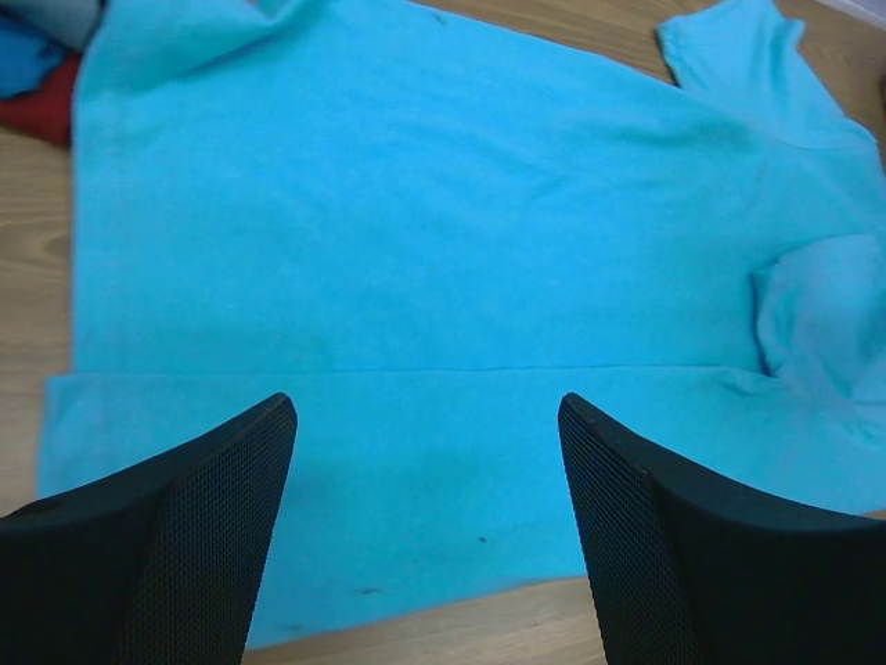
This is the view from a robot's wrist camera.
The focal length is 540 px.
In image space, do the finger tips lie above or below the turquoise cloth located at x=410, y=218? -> In the photo, the finger tips are below the turquoise cloth located at x=410, y=218.
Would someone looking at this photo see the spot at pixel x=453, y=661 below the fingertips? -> Yes.
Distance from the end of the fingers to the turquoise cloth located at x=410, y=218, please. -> 6.0 in in a straight line.
